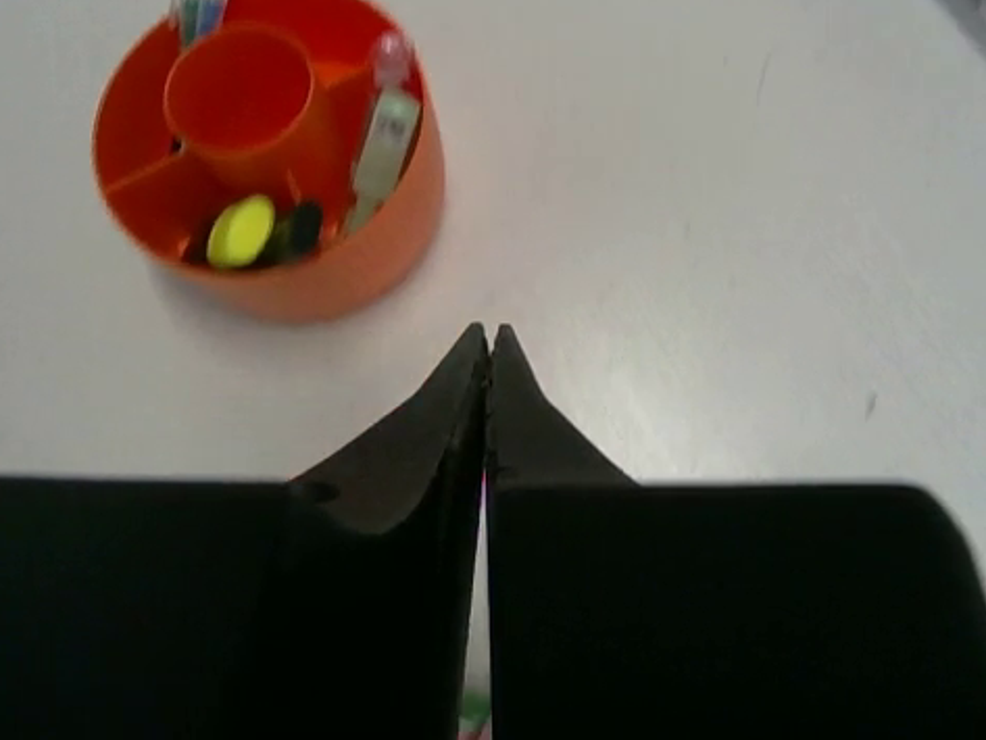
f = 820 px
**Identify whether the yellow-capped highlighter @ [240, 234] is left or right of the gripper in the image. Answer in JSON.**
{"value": "left"}

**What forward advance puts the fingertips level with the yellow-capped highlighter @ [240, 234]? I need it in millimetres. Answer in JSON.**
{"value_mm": 124}

